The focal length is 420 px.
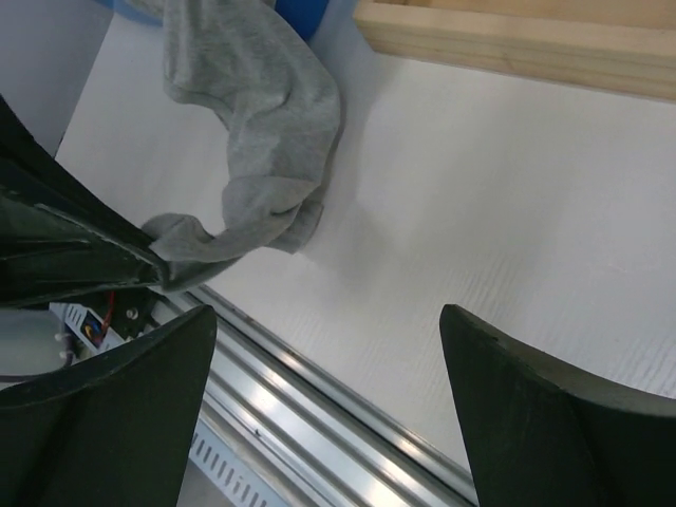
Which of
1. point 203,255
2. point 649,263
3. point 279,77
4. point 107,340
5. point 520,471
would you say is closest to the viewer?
point 520,471

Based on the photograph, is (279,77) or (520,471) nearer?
(520,471)

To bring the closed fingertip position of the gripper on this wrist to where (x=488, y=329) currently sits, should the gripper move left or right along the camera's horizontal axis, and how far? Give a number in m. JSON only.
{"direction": "right", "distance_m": 0.047}

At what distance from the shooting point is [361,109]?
38.4 cm

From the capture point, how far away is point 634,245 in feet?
0.89

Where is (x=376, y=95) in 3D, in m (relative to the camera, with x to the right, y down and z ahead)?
(0.035, -0.148, 0.379)

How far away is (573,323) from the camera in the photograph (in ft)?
0.92

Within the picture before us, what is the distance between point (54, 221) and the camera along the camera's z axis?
0.18 m

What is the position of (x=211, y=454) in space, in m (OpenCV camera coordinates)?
(-0.124, 0.195, 0.404)

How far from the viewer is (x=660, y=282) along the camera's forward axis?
26.2 cm

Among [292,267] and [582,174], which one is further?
[292,267]

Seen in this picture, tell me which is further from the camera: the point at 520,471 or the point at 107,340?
the point at 107,340

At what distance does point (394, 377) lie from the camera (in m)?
0.33

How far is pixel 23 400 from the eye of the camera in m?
0.07

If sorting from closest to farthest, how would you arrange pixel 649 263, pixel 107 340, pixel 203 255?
pixel 203 255, pixel 649 263, pixel 107 340

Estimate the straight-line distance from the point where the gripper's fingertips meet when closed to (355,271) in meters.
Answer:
0.21

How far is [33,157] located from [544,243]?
30.7 centimetres

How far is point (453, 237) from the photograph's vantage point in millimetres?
328

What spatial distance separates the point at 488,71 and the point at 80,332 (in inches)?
21.70

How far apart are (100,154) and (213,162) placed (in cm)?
22.1

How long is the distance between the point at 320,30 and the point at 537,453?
0.44 metres

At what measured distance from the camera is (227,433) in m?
0.40

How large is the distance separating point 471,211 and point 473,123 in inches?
2.90

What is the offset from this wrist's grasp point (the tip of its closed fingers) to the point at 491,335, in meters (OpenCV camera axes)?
(0.046, 0.001, -0.036)

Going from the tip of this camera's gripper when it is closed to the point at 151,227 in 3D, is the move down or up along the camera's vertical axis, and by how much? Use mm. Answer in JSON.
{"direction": "up", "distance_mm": 35}

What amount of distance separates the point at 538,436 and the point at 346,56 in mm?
396

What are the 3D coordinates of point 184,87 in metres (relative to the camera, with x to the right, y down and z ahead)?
(-0.130, -0.144, 0.349)
